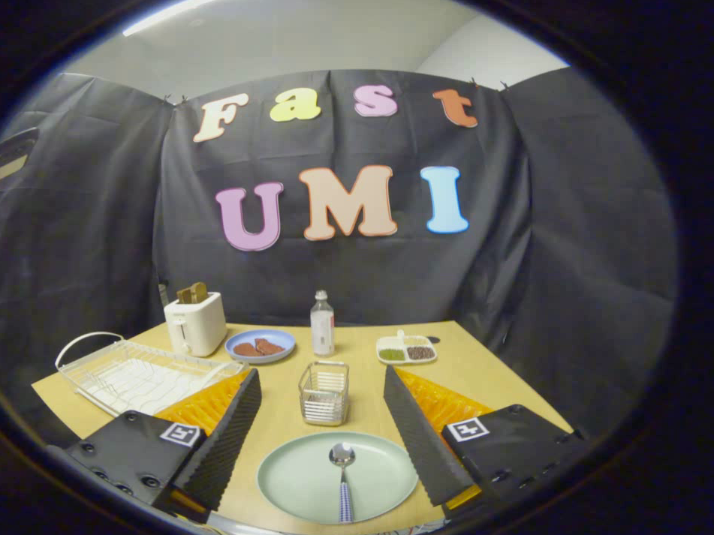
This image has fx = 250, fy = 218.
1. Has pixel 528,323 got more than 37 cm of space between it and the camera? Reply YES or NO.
YES
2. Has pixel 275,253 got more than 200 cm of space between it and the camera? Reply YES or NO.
NO
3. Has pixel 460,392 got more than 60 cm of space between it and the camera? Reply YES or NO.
NO
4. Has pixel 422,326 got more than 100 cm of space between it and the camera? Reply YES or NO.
NO
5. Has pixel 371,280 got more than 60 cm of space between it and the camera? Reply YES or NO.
YES
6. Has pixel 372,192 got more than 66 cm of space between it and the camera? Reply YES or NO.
YES
